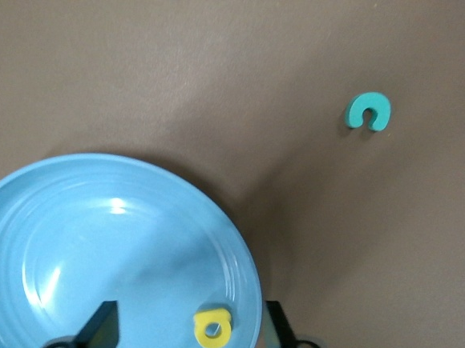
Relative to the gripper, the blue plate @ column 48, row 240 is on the left.
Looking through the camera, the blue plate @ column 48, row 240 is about two hundred eight millimetres away.
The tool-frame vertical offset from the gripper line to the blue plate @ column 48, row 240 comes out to twenty-eight millimetres up.
